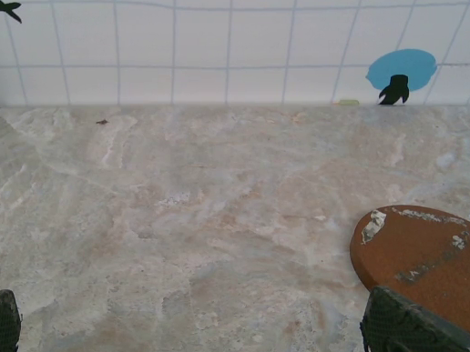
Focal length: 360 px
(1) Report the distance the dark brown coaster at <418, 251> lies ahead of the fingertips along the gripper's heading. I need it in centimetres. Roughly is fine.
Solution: Roughly 13 cm.
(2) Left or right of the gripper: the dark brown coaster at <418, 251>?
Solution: Right.
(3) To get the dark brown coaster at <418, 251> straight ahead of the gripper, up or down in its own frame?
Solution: Down.
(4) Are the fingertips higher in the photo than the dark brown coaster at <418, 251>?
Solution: No.
